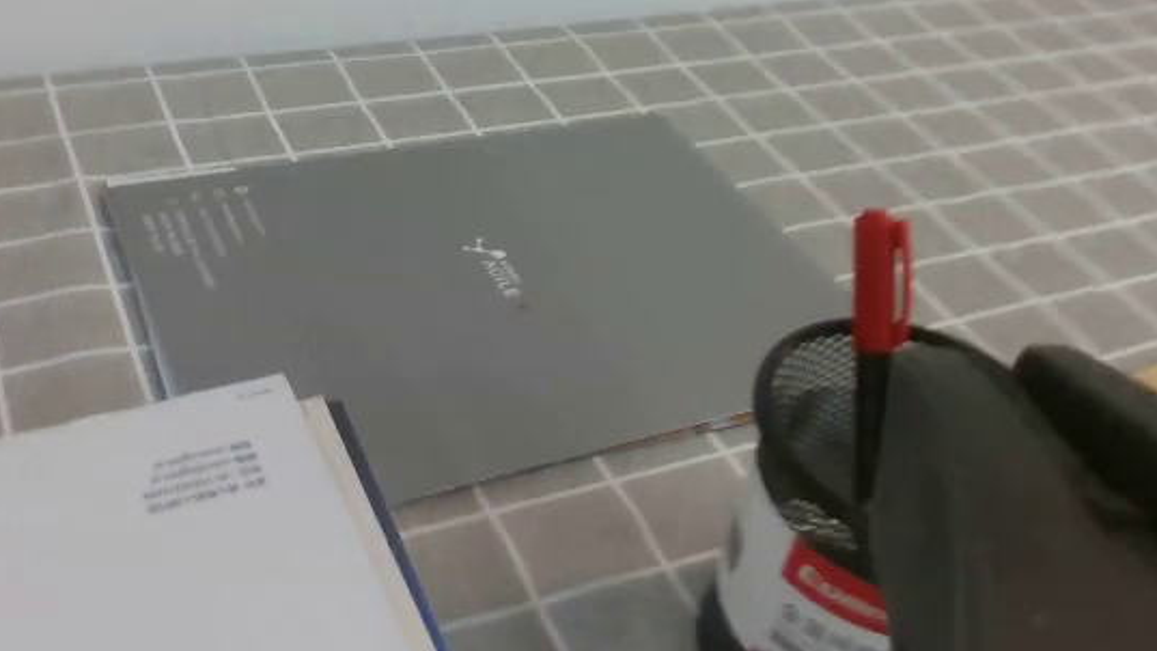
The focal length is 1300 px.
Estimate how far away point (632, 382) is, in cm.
51.4
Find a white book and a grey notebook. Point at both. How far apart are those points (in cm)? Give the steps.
White book: at (192, 531), depth ≈ 36.1 cm
Grey notebook: at (513, 302), depth ≈ 54.8 cm
Difference in the image plane ≈ 10.1 cm
Depth difference = 54.8 - 36.1 = 18.7 cm
Total distance = √(difference in the image plane² + depth difference²) = √(10.1² + 18.7²) = 21.3 cm
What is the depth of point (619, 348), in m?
0.531
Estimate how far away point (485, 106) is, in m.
0.682
